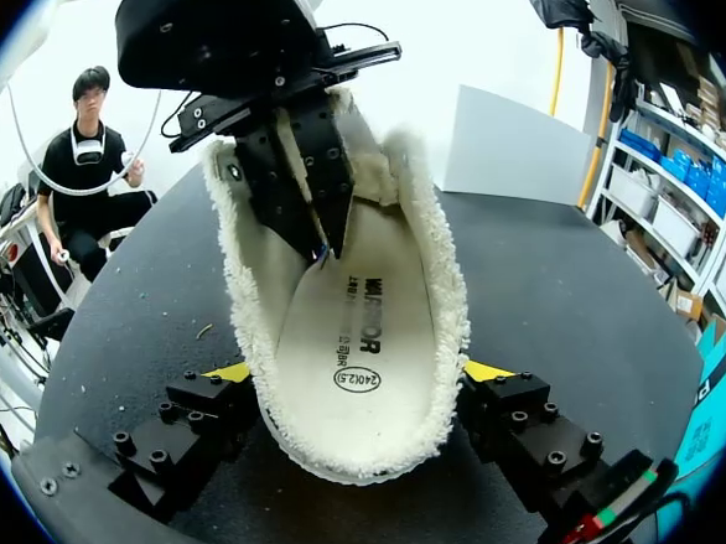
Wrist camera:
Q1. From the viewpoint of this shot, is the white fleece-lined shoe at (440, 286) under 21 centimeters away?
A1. yes

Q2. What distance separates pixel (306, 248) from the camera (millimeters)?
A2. 137 millimeters

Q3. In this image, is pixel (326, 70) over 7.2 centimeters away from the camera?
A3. yes

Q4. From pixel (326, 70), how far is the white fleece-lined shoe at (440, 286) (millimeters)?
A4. 110 millimeters

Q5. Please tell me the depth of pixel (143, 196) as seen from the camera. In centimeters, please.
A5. 81.2 centimeters

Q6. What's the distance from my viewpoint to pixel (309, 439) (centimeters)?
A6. 6.3 centimeters

